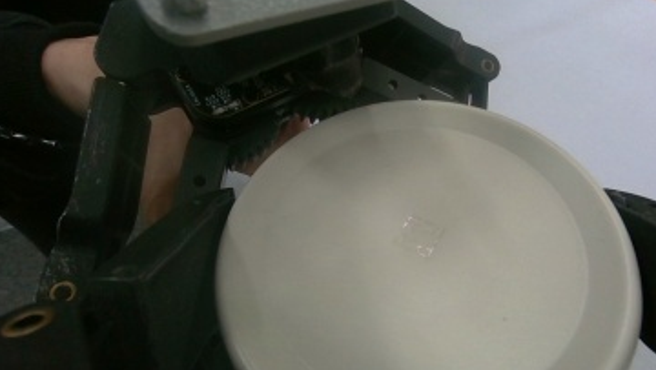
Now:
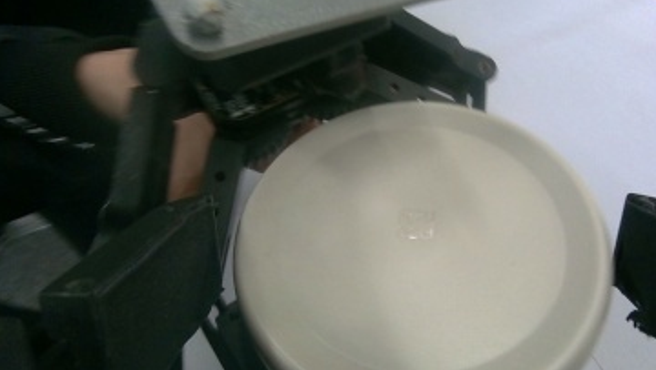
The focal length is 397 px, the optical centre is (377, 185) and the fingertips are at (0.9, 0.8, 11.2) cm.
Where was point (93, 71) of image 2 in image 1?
[58, 61]
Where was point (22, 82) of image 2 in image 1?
out of view
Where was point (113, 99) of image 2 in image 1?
[78, 92]
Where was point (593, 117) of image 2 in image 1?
[587, 115]
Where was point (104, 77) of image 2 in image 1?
[69, 67]
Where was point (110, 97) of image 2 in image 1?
[74, 90]
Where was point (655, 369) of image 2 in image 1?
out of view
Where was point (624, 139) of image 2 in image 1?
[618, 137]
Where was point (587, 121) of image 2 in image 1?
[582, 118]
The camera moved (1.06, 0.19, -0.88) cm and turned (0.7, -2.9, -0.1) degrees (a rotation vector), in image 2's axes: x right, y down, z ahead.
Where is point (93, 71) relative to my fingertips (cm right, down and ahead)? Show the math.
Same point in image 1: (58, 61)
Lens distortion: small
Corrected for the turn = (58, 61) rotated by (-0.7, 2.9, 0.1) degrees = (91, 70)
Shift in x = 91 - 93 = -2 px, too small to triangulate
Depth by eye ≈ 18.6 cm
Right of the camera = (x - centre x) × depth / focal length = (93 - 377) × 18.6 / 397 = -13.3 cm
Down from the camera = (y - centre y) × depth / focal length = (71 - 185) × 18.6 / 397 = -5.3 cm
Offset = (right, down, depth) - fingertips = (-13.3, -5.3, 18.6) - (0.9, 0.8, 11.2) = (-14.2, -6.1, 7.4) cm
Would the fingertips close on that exact spot? no
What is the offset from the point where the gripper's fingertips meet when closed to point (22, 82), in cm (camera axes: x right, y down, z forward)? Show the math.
Same point in image 1: out of view, so can't triangulate
Depth by eye ≈ 18.4 cm
Right of the camera = (x - centre x) × depth / focal length = (22 - 377) × 18.4 / 397 = -16.5 cm
Down from the camera = (y - centre y) × depth / focal length = (82 - 185) × 18.4 / 397 = -4.8 cm
Offset = (right, down, depth) - fingertips = (-16.5, -4.8, 18.4) - (0.9, 0.8, 11.2) = (-17.4, -5.6, 7.2) cm
Would the fingertips close on that exact spot? no
